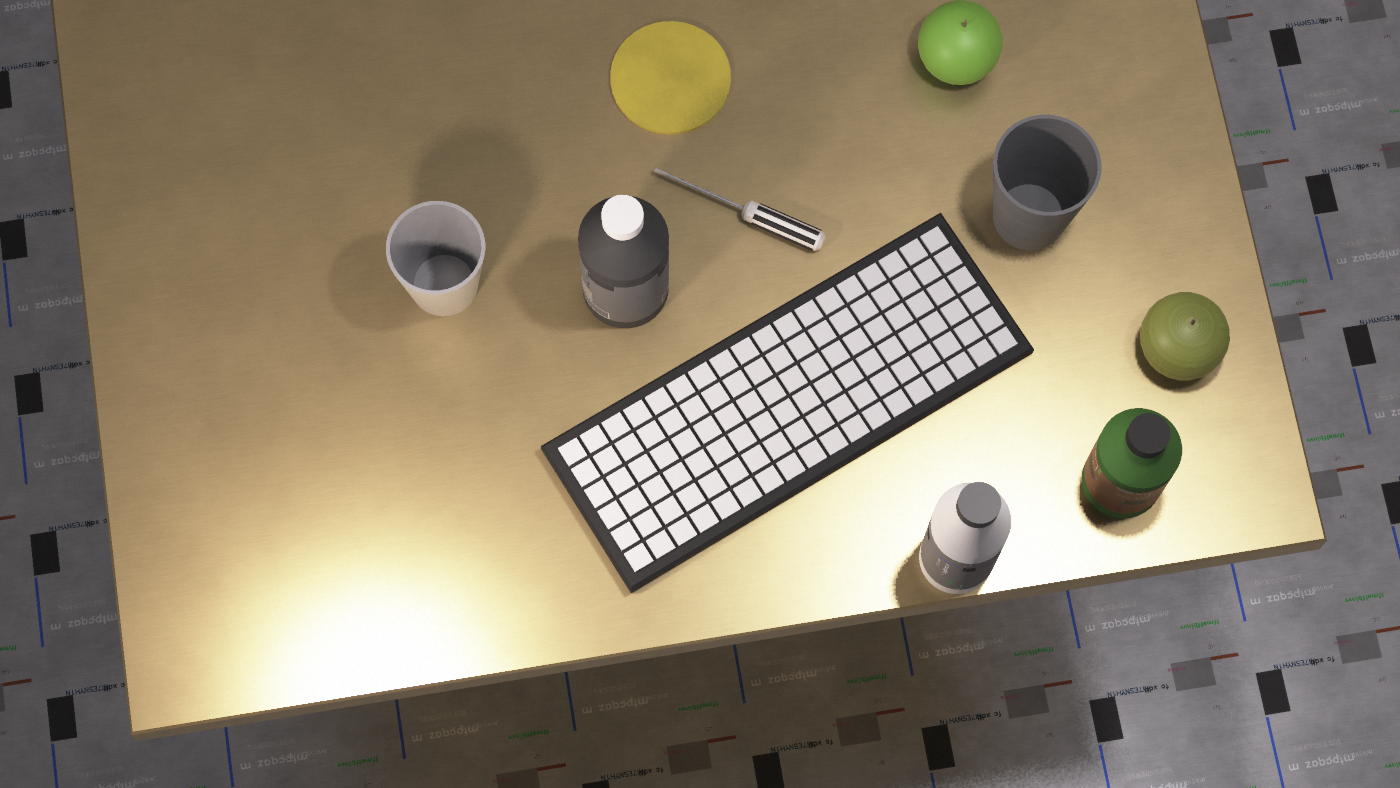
distance from the coaster at (670, 77) to the screwdriver at (769, 219)?
[A] 21 cm [B] 15 cm [C] 31 cm [D] 45 cm
[B]
distance from the surface at (953, 244) to the cup at (1042, 179)?
[A] 2 cm [B] 9 cm [C] 1 cm [D] 5 cm
[B]
distance from the surface at (613, 326) to the surface at (337, 345)?
[A] 15 cm [B] 11 cm [C] 21 cm
[C]
distance from the surface at (646, 662) to the surface at (1031, 186)?
[A] 57 cm [B] 41 cm [C] 80 cm
[C]
distance from the surface at (985, 299) to the surface at (619, 405)?
[A] 29 cm [B] 41 cm
[A]
What is the distance between the camera and the screwdriver at (769, 219)?
[A] 341 cm [B] 213 cm [C] 547 cm [D] 876 cm
[B]
Depth reading at the surface at (646, 662)?
[A] 549 cm [B] 389 cm [C] 275 cm
[C]
